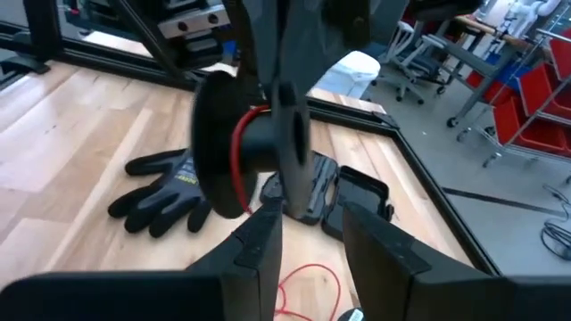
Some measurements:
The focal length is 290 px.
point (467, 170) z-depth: 98 inches
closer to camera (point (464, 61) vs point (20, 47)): point (20, 47)
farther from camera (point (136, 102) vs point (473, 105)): point (473, 105)
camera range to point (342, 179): 20 inches
